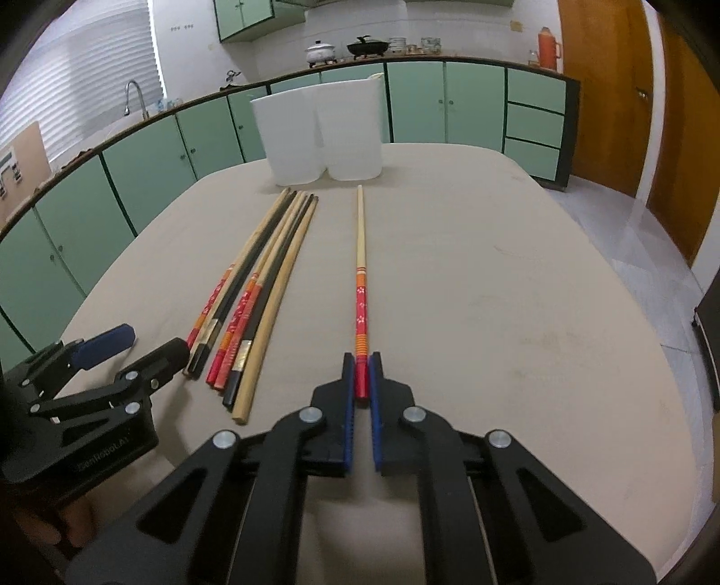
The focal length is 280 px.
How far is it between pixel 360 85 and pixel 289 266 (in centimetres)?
20.3

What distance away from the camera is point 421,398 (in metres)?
0.121

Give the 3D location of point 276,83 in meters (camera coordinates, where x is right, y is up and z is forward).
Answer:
(-0.629, 1.575, 1.541)

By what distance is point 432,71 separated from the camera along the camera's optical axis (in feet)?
3.899

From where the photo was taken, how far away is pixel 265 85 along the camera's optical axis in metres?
1.558

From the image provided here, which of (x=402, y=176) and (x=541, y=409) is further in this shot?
(x=402, y=176)

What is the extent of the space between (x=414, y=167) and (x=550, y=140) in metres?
1.545

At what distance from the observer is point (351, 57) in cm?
155.5

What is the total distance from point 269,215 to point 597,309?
30.3cm

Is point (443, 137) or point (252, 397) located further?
point (443, 137)

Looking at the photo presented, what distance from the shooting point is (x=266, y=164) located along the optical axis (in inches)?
16.99

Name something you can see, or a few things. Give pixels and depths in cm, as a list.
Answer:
- lone chopstick [360,252]: 19.8 cm

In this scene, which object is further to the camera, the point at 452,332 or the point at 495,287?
the point at 495,287

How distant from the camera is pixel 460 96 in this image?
1.240 m

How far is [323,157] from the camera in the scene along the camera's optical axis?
30.4 centimetres

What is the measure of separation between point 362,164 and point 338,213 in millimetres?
89

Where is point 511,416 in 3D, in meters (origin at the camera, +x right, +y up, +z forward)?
(0.070, -0.057, 0.106)

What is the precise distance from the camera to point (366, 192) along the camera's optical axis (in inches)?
11.14
